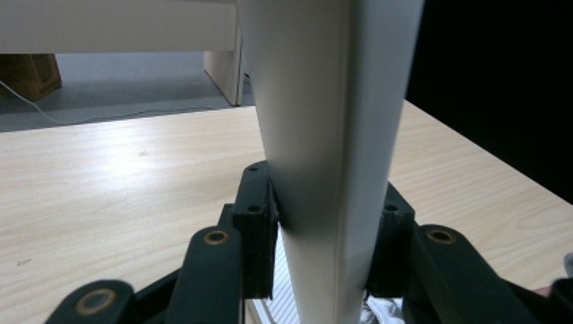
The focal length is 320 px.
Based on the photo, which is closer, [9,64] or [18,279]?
[18,279]

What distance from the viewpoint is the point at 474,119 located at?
1176 millimetres

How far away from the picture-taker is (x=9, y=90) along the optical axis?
154.5 centimetres

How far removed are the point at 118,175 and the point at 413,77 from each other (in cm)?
128.7

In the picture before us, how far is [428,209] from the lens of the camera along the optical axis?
37.7cm

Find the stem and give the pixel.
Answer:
[332, 135]

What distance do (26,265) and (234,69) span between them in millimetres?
1625

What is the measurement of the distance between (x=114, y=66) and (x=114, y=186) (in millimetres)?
2095

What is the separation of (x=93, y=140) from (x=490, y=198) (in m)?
0.512

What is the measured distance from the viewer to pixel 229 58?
178.6 centimetres

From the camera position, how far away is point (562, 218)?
0.407 meters

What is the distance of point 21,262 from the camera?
245mm

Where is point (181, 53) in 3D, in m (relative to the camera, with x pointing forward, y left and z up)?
(2.409, 0.808, 0.836)

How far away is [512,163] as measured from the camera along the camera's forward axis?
1106mm

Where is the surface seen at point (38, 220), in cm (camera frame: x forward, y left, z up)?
(27.8, 22.2, -5.2)

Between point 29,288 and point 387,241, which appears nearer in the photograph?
point 387,241

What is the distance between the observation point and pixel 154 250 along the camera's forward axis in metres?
0.273
